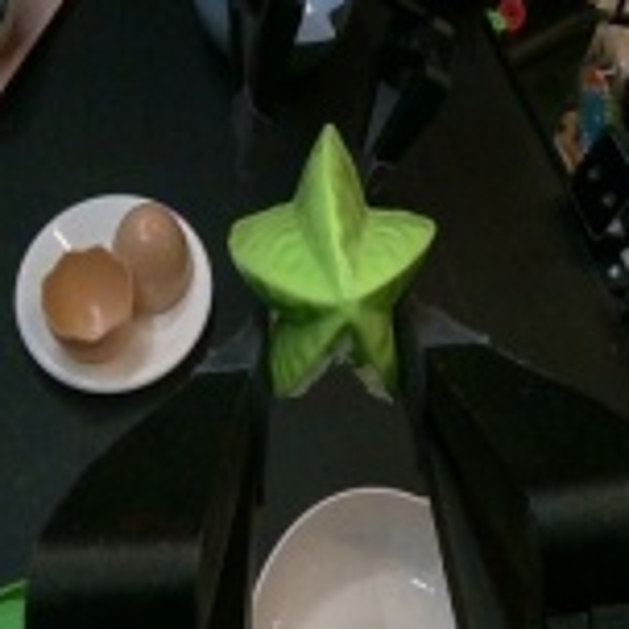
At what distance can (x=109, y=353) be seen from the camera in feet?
1.077

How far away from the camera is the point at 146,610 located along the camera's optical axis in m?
0.072

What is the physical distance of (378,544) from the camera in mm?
303

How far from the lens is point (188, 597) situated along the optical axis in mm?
72

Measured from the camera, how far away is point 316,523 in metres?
0.292

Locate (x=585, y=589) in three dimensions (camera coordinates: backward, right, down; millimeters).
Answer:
(-74, 30, 23)

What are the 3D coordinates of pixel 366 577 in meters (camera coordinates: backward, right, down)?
(-0.299, 0.023, 0.088)

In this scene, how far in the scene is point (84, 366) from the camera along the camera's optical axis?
12.72 inches

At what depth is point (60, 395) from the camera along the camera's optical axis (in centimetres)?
32.1

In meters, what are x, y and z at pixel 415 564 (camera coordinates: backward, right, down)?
(-0.305, 0.046, 0.085)

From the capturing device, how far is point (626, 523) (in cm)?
7.5

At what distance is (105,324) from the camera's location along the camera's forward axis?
1.026 feet
